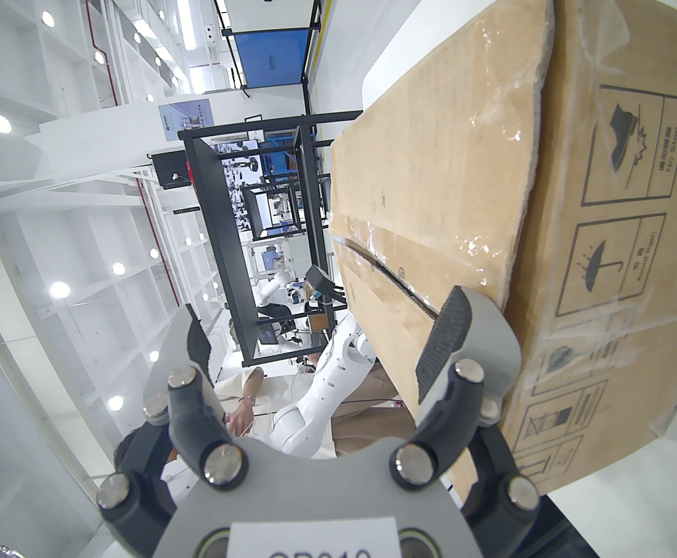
Between the surface at (354,357) and the surface at (117,274), the distance is 194 in.
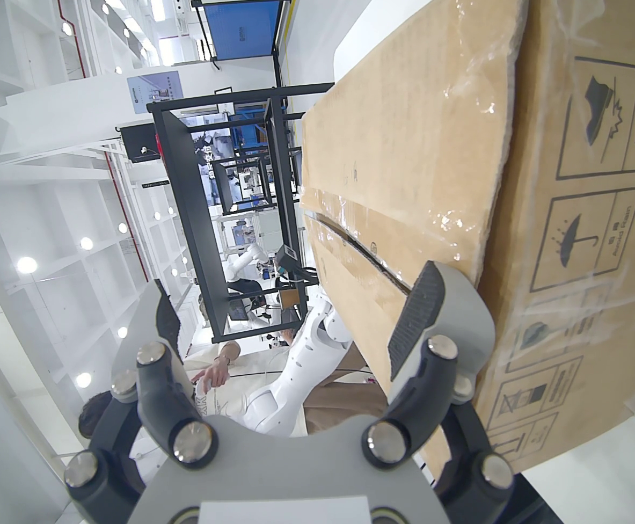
Between the surface at (44,290) and the surface at (428,191), the distance is 184 in.
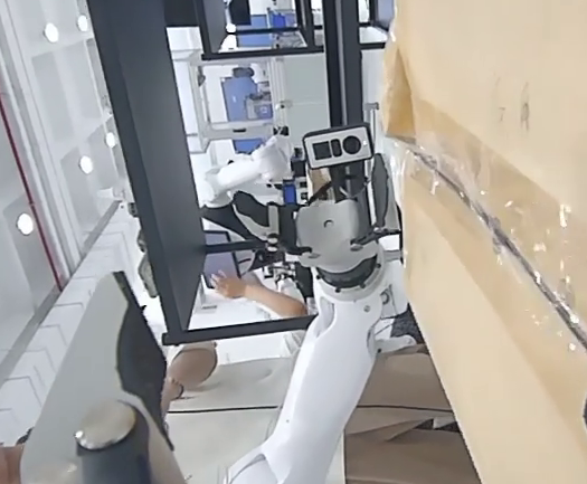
Between the surface at (344,252) and the surface at (586,301), the distance is 14 in.
